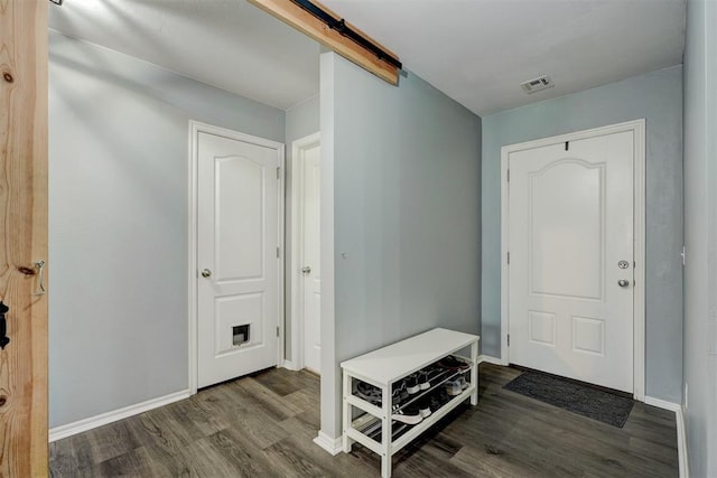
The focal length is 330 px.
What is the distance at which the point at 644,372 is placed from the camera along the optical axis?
2.49 meters

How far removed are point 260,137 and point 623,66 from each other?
2.92 metres

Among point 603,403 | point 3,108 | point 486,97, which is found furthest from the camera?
point 486,97

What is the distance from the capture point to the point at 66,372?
80.0 inches

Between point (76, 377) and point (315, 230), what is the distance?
1956 mm

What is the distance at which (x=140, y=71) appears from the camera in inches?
92.2

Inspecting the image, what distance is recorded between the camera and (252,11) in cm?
186

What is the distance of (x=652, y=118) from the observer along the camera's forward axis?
2.48 meters

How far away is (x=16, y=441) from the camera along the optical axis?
0.91m

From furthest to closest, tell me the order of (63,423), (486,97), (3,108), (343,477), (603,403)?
(486,97)
(603,403)
(63,423)
(343,477)
(3,108)

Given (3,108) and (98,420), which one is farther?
(98,420)

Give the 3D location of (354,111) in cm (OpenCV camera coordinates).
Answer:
(-2, -80, 206)

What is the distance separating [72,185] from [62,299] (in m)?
0.71

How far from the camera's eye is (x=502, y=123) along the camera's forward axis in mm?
3256

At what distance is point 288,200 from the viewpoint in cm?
319

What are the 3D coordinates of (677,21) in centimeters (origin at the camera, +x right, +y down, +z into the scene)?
(184, -125, 190)

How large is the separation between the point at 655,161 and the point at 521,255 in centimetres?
121

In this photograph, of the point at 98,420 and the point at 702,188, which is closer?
the point at 702,188

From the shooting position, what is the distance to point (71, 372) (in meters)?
2.05

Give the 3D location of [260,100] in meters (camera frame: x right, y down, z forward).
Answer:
(-0.89, -1.26, 2.98)

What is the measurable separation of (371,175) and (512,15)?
3.92 feet

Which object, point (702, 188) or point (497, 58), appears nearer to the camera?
point (702, 188)

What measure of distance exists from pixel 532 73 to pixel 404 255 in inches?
67.3
